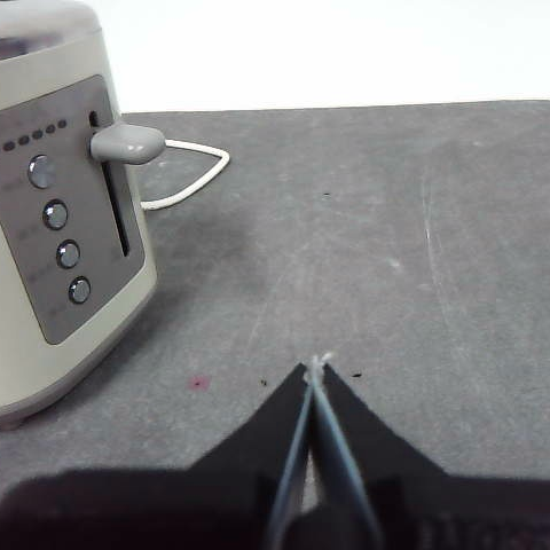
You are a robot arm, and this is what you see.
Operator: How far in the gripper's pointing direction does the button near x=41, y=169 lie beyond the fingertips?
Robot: Still 10.6 cm.
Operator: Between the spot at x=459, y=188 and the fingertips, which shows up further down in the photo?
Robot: The fingertips are further down in the photo.
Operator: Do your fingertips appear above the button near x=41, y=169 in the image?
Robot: No.
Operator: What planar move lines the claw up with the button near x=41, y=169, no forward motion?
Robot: Move the gripper 11.8 cm to the left and 3.4 cm up.
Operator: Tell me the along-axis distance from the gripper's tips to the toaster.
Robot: Approx. 10.6 cm.
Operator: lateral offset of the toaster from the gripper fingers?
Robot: 12.2 cm to the left.
